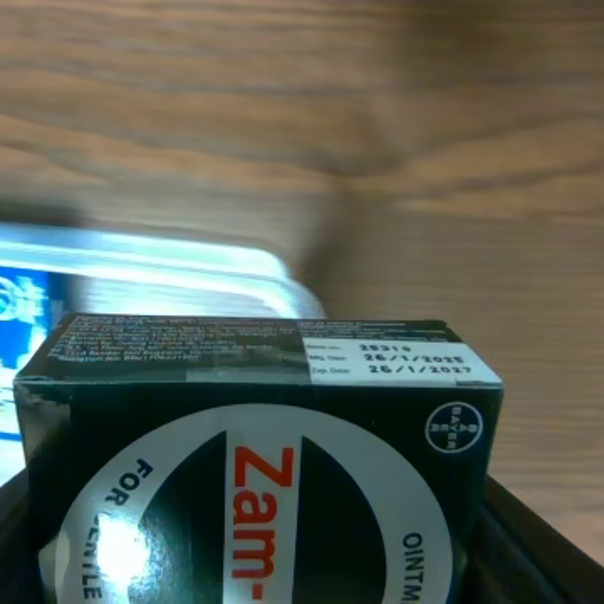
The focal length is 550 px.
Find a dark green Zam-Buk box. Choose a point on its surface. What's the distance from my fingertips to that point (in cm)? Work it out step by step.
Where the fingertips would meet: pixel (257, 499), depth ≈ 9.5 cm
Dark green Zam-Buk box: pixel (257, 450), depth ≈ 7.0 cm
Forward = object depth - fingertip depth = 7.0 - 9.5 = -2.5 cm
Right of the fingertips ≈ 0.0 cm
Down from the fingertips ≈ -1.6 cm
Straight-line distance = √(forward² + right² + down²) = √((-2.5)² + 0.0² + (-1.6)²) = 3.0 cm
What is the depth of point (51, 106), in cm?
26.4
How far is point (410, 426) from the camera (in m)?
0.069
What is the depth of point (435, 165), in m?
0.257
